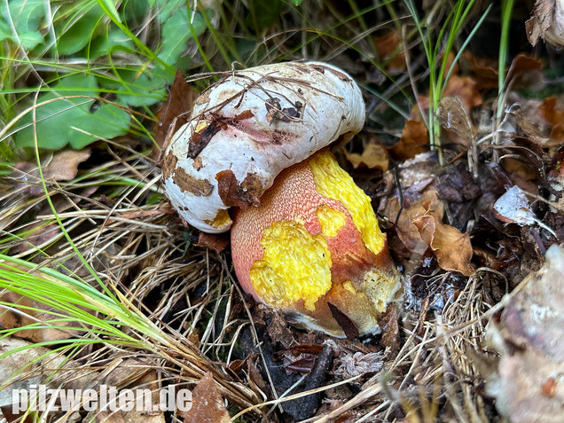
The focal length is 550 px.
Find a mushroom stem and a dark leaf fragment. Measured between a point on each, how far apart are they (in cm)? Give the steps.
Mushroom stem: at (317, 251), depth ≈ 28.5 cm
Dark leaf fragment: at (238, 190), depth ≈ 26.7 cm
Difference across the image ≈ 5.0 cm
Depth difference = 28.5 - 26.7 = 1.8 cm
Distance = sqrt(difference across the image^2 + depth difference^2) = sqrt(5.0^2 + 1.8^2) = 5.3 cm
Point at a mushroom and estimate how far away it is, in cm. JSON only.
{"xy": [285, 192], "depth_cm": 28.8}
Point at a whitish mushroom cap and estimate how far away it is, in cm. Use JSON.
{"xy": [254, 135], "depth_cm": 26.0}
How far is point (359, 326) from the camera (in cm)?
28.8
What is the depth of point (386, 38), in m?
0.410
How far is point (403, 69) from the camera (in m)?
0.409
